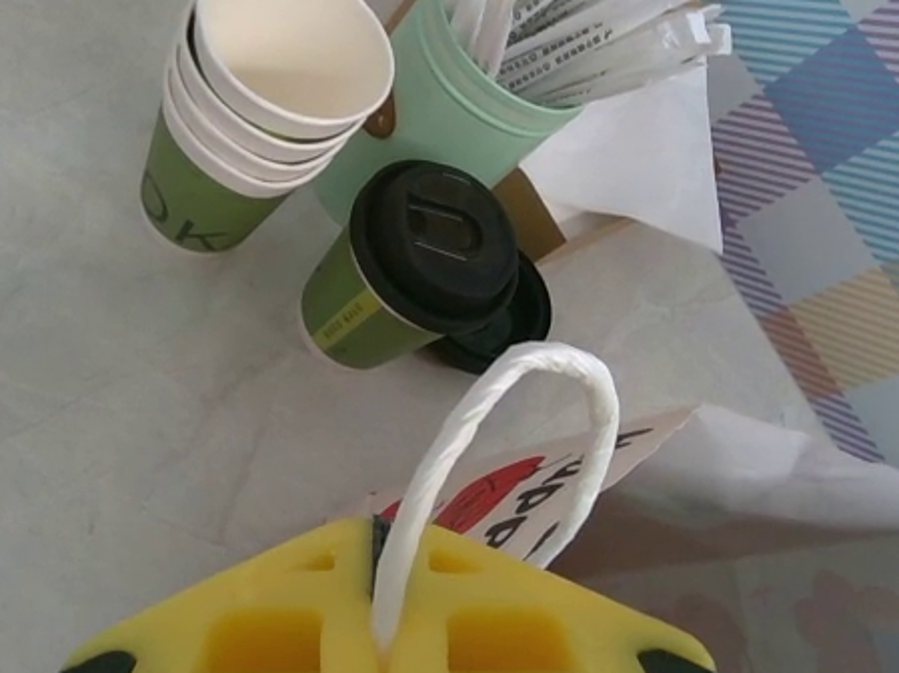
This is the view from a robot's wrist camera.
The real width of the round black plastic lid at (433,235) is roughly 0.09m.
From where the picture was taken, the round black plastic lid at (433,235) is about 0.37m away.
